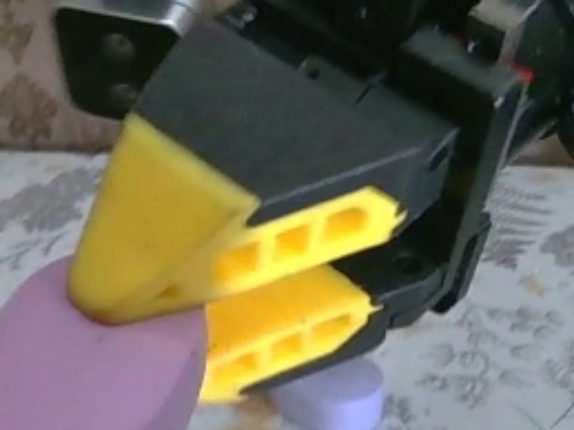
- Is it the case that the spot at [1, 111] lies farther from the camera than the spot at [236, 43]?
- yes
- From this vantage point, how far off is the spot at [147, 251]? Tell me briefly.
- Estimated at 16.0 cm.
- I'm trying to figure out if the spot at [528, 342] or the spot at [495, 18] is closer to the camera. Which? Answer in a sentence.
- The spot at [495, 18] is nearer.
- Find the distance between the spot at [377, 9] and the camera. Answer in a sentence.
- That's 18.5 cm.
